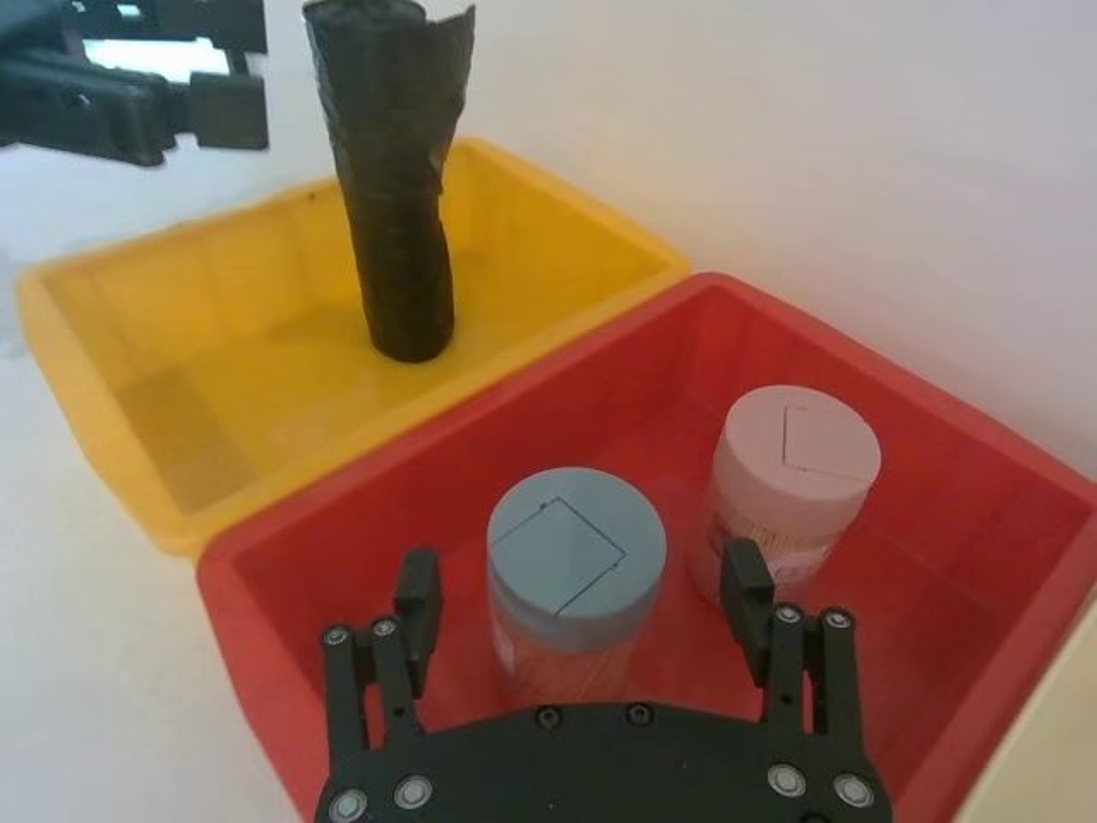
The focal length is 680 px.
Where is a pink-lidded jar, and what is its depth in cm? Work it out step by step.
Position in the image: (792, 470)
Edge pixels: (711, 478), (850, 522)
Size in pixels = √((850 − 711)² + (522 − 478)²) = 146 px
Physical size ≈ 4.7 cm
Distance = focal length × physical size ÷ size in pixels = 680 × 4.7 ÷ 146 = 21.9 cm
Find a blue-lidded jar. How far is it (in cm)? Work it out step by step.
Position in the image: (575, 558)
Edge pixels: (489, 586), (657, 586)
Size in pixels = 657 − 489 = 168 px
Physical size ≈ 4.6 cm
Distance = focal length × physical size ÷ size in pixels = 680 × 4.6 ÷ 168 = 18.6 cm
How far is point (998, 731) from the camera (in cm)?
18.1
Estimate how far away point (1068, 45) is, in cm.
23.3
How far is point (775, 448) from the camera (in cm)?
21.7
